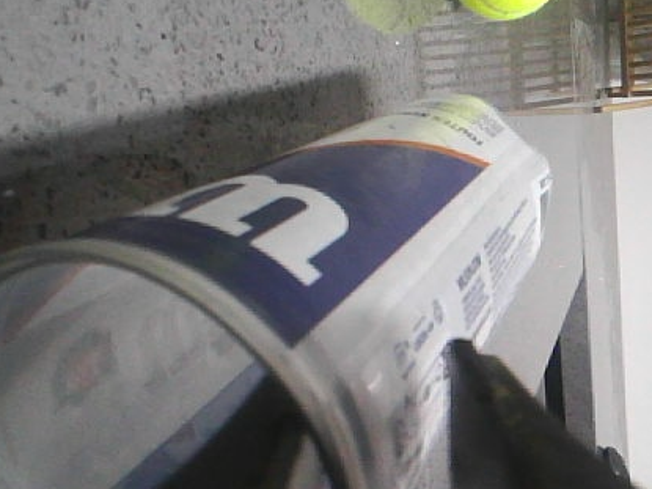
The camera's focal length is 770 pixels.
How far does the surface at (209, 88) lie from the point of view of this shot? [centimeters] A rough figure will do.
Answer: 20 cm
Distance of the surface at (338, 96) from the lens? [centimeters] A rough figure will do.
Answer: 28 cm
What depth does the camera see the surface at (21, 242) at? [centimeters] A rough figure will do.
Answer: 15 cm
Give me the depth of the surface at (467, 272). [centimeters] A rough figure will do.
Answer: 15 cm
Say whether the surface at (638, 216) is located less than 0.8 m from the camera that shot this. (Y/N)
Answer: N
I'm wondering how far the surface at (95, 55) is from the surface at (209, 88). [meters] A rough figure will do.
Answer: 0.04 m
